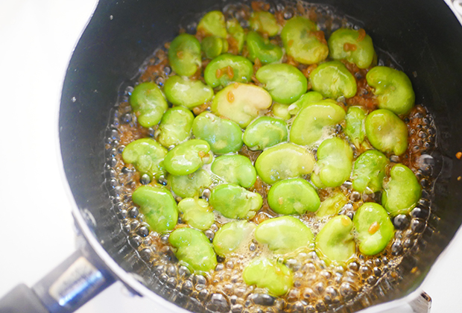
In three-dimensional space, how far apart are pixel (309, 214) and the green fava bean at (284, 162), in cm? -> Measured point to point, pixel (309, 214) and the green fava bean at (284, 162) are 2.3 cm apart.
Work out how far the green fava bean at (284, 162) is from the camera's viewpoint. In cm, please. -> The green fava bean at (284, 162) is at a depth of 19.8 cm.
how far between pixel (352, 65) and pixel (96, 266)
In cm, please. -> Measured in 3D, the distance from pixel (352, 65) to pixel (96, 266) is 13.4 cm.
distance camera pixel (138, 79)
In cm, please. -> From where the picture was taken, pixel (138, 79) is about 22.1 cm away.
